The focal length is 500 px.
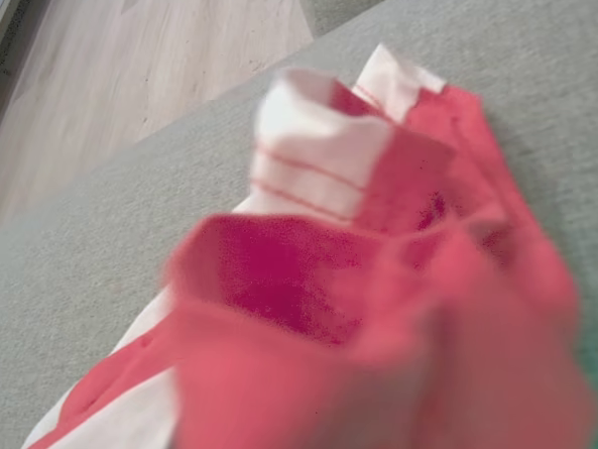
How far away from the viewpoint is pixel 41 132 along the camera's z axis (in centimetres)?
158.6

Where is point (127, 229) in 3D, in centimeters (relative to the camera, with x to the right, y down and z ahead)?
(-6.7, 0.2, 19.6)

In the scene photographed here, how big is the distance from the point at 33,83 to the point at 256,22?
126.8cm

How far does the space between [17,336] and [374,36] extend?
0.195 m

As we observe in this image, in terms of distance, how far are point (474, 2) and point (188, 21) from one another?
1187mm

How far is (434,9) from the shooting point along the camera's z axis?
138mm

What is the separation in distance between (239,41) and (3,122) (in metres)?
1.380

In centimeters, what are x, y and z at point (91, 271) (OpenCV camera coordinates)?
(-8.3, 1.9, 20.0)

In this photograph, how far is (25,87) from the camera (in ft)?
6.306

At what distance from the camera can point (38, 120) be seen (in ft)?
5.407

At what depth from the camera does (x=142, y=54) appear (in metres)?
1.301

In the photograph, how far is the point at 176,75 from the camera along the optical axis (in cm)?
112.1

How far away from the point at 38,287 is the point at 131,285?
0.082 m

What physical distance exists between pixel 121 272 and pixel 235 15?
3.225 feet

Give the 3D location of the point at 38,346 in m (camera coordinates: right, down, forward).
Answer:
(-0.105, 0.049, 0.201)

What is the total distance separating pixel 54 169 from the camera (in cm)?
138.9

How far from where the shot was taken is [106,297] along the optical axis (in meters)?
0.182

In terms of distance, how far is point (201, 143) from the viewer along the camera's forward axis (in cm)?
19.2
